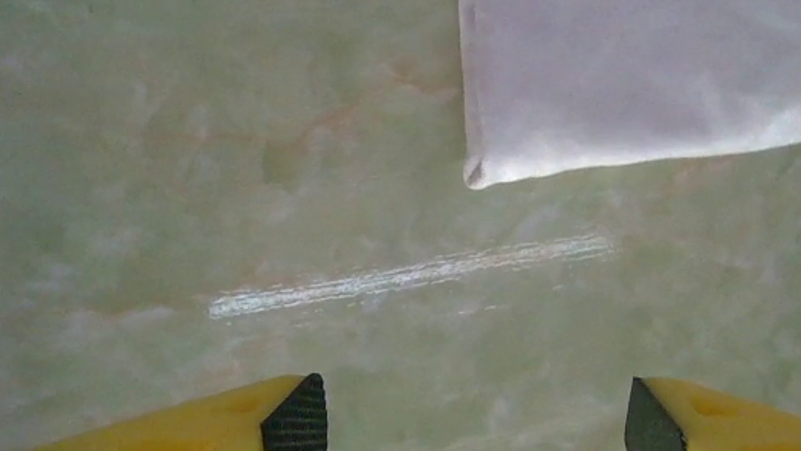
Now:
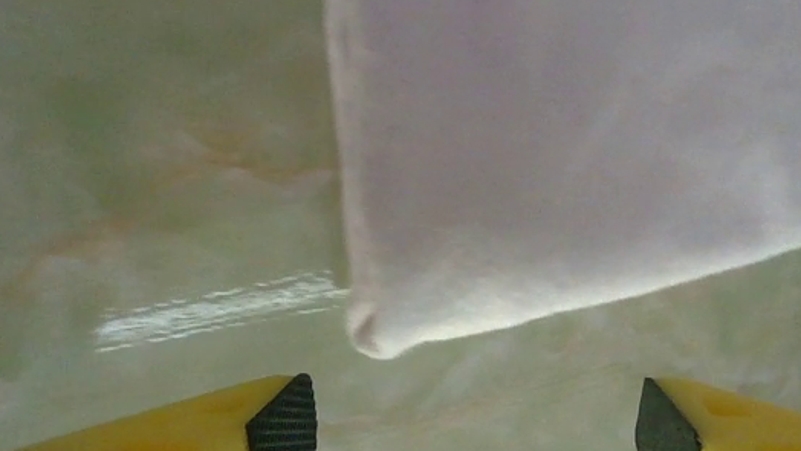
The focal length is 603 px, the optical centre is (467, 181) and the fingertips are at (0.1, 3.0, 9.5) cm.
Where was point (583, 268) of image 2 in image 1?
[594, 136]
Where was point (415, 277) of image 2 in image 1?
[502, 127]
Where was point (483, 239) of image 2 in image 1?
[538, 110]
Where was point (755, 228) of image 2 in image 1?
[703, 125]
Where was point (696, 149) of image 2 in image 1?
[659, 73]
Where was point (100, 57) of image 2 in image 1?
[349, 23]
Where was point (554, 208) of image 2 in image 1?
[576, 99]
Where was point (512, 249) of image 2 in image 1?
[555, 121]
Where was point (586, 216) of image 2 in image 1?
[595, 105]
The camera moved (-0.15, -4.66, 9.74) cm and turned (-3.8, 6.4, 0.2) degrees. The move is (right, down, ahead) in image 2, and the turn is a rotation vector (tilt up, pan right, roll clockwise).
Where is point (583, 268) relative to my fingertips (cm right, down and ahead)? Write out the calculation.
Same point in image 1: (594, 136)
Lens distortion: small
Corrected for the turn = (594, 136) rotated by (3.8, -6.4, -0.2) degrees = (525, 96)
Shift in y = 96 - 268 = -172 px
Pixels from centre = 96 - 181 = -85 px
Depth = (focal length · move down - pixels from centre · move ahead) / shift = (603 · (-4.66) - (-85) · 9.74) / (-172) = (-2809.98 - (-827.9)) / (-172) = -1982.08 / (-172) = 11.5 cm
Right of the camera = (x - centre x) · depth / focal length = (583 - 467) · 11.5 / 603 = 2.2 cm
Down from the camera = (y - centre y) · depth / focal length = (268 - 181) · 11.5 / 603 = 1.7 cm
Offset = (right, down, depth) - fingertips = (2.2, 1.7, 11.5) - (0.1, 3.0, 9.5) = (2.1, -1.3, 2.0) cm
If I closed now, would that point be between the fingertips? no
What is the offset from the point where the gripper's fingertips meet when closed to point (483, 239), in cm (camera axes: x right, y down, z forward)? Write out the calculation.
Same point in image 1: (538, 110)
Lens distortion: small
Corrected for the turn = (538, 110) rotated by (3.8, -6.4, -0.2) degrees = (470, 70)
Shift in y = 70 - 239 = -169 px
Pixels from centre = 70 - 181 = -111 px
Depth = (focal length · move down - pixels from centre · move ahead) / shift = (603 · (-4.66) - (-111) · 9.74) / (-169) = (-2809.98 - (-1081.14)) / (-169) = -1728.84 / (-169) = 10.2 cm
Right of the camera = (x - centre x) · depth / focal length = (483 - 467) · 10.2 / 603 = 0.3 cm
Down from the camera = (y - centre y) · depth / focal length = (239 - 181) · 10.2 / 603 = 1.0 cm
Offset = (right, down, depth) - fingertips = (0.3, 1.0, 10.2) - (0.1, 3.0, 9.5) = (0.2, -2.0, 0.7) cm
If I closed now, would that point be between the fingertips? no
